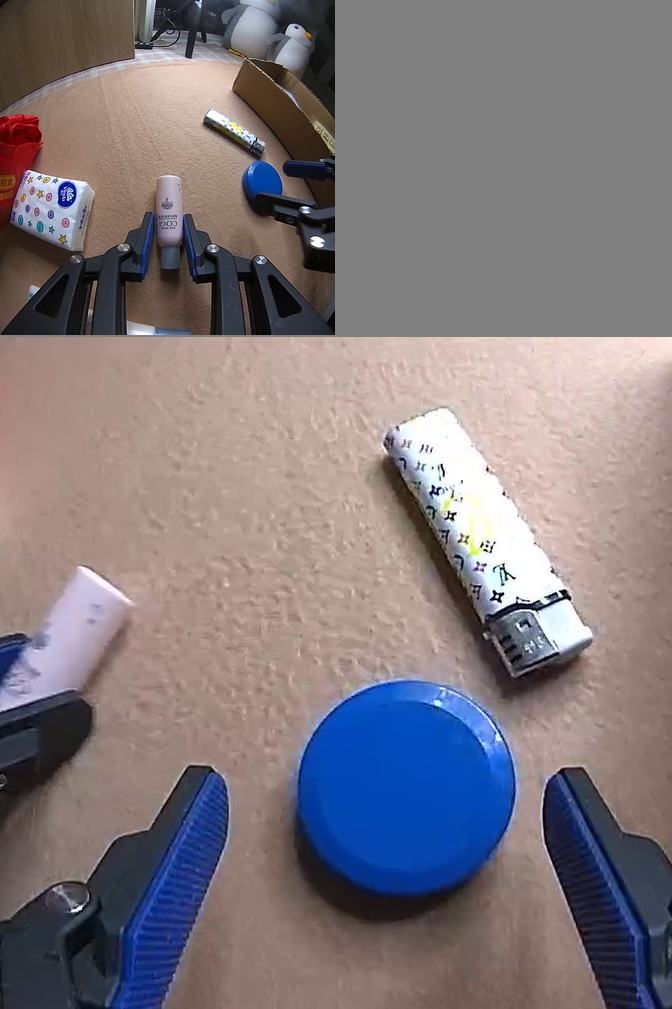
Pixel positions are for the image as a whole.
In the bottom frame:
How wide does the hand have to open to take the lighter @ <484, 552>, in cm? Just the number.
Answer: 2.4
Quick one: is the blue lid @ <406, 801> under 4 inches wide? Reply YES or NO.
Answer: YES
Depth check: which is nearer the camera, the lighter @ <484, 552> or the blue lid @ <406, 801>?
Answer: blue lid
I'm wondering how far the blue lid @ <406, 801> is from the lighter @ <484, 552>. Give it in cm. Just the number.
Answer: 6.6
